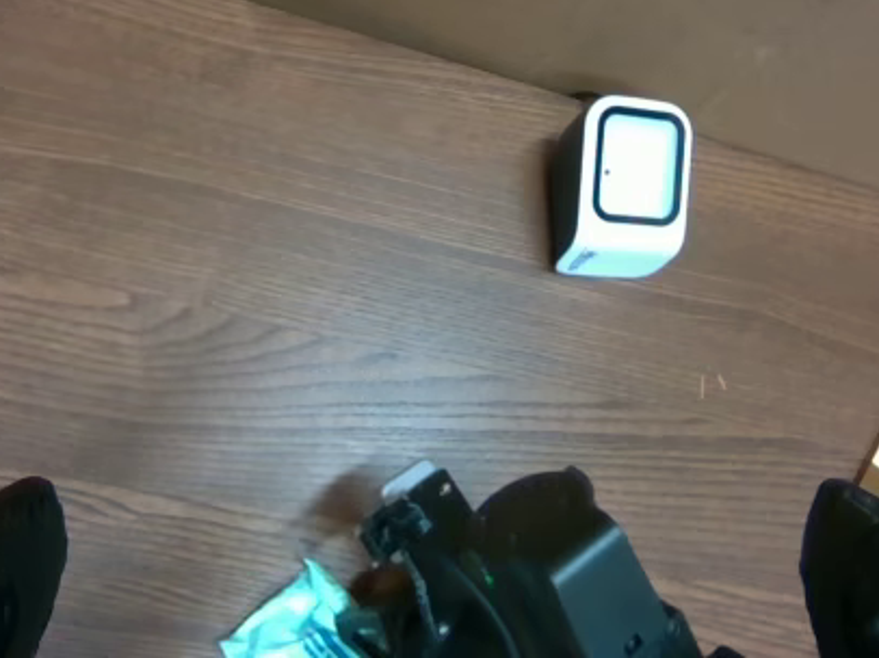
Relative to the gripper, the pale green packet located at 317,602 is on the left.
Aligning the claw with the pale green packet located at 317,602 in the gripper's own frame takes 6.9 centimeters left and 31.4 centimeters down.
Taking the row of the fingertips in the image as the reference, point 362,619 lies below it.
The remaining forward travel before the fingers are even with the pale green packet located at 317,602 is 23.6 centimeters.
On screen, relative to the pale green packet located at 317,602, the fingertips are higher.
